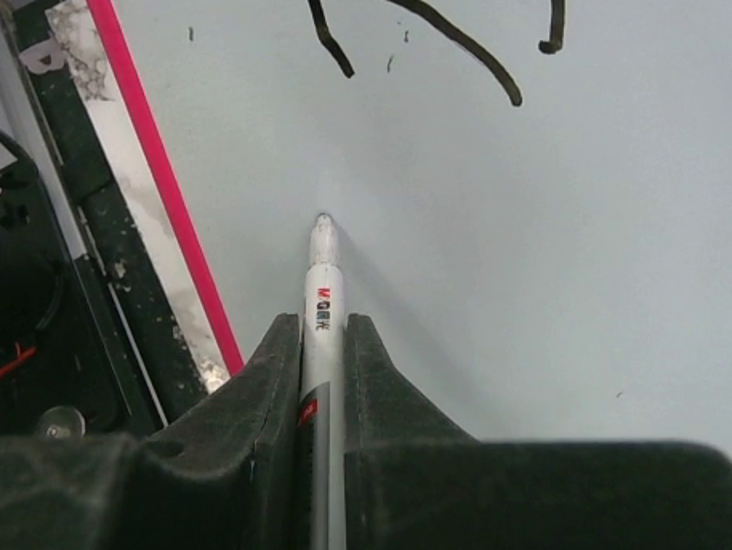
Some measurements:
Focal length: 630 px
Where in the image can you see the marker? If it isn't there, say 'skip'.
(324, 294)
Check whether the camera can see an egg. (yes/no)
no
